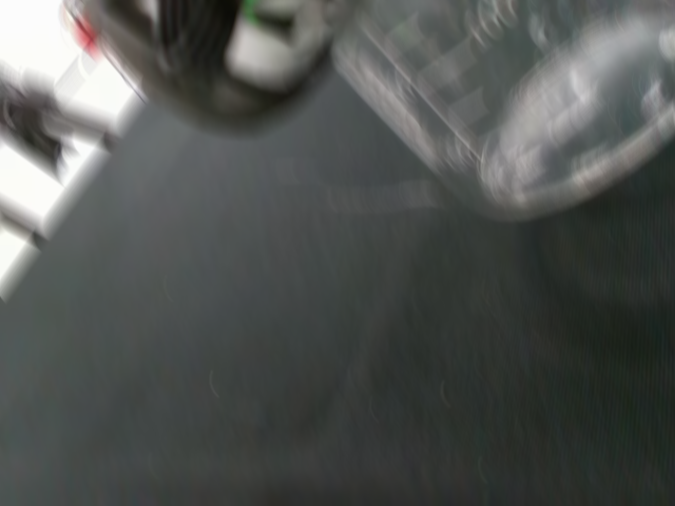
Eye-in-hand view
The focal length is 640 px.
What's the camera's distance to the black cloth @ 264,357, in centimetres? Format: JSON {"answer_cm": 21.0}
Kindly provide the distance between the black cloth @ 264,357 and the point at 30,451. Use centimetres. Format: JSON {"answer_cm": 16.0}
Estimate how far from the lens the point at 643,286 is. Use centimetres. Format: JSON {"answer_cm": 12.9}
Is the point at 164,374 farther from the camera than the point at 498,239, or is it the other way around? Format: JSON {"answer": "point at 164,374"}
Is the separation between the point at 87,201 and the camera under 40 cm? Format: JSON {"answer": false}
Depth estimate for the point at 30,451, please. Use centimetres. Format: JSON {"answer_cm": 30.0}
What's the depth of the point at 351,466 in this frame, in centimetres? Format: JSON {"answer_cm": 15.4}
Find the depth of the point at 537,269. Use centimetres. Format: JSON {"answer_cm": 15.1}
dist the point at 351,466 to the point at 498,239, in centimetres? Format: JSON {"answer_cm": 6.7}
